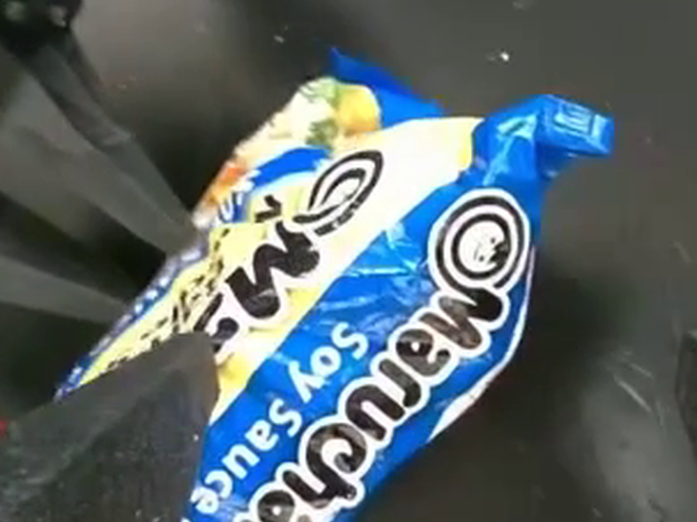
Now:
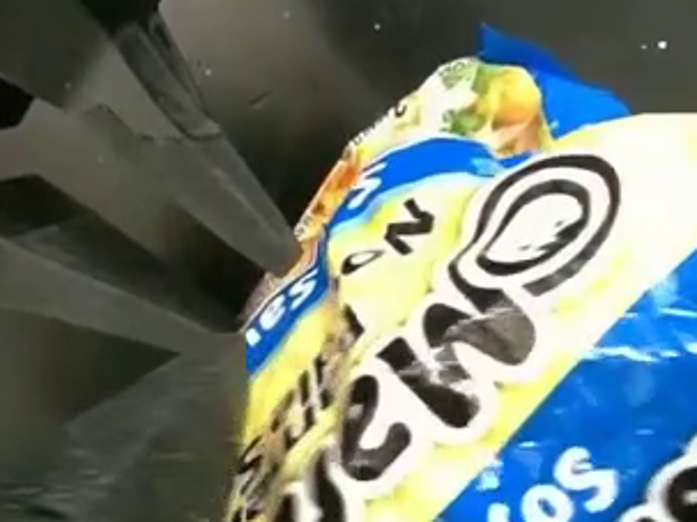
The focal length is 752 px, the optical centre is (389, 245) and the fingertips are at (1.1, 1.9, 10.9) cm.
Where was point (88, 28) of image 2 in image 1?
[8, 62]
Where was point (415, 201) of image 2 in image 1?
[272, 195]
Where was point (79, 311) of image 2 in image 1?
[9, 291]
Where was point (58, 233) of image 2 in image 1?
out of view
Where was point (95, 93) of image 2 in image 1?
[19, 116]
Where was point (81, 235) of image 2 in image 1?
[12, 230]
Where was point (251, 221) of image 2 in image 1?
[155, 216]
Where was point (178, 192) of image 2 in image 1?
[93, 195]
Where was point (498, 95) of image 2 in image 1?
[347, 109]
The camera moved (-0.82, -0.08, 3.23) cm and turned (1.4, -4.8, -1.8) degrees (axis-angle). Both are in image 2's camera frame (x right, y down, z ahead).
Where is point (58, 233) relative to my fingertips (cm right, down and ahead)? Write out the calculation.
Match in image 1: out of view, so can't triangulate
Depth by eye ≈ 15.1 cm
Right of the camera = (x − centre x) × depth / focal length = (58 − 389) × 15.1 / 752 = -6.6 cm
Down from the camera = (y − centre y) × depth / focal length = (233 − 245) × 15.1 / 752 = -0.2 cm
Offset = (right, down, depth) − fingertips = (-6.6, -0.2, 15.1) − (1.1, 1.9, 10.9) = (-7.7, -2.1, 4.2) cm
Between the fingers? no
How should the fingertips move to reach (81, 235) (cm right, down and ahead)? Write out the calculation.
Match in image 1: (12, 230)
Lens distortion: small
With the camera's turn undone = (12, 230) rotated by (-1.4, 4.8, 1.8) degrees = (88, 238)
Shift in x = 88 − 81 = 7 px, too small to triangulate
Depth by eye ≈ 15.5 cm
Right of the camera = (x − centre x) × depth / focal length = (81 − 389) × 15.5 / 752 = -6.3 cm
Down from the camera = (y − centre y) × depth / focal length = (235 − 245) × 15.5 / 752 = -0.2 cm
Offset = (right, down, depth) − fingertips = (-6.3, -0.2, 15.5) − (1.1, 1.9, 10.9) = (-7.4, -2.1, 4.6) cm
Between the fingers? no
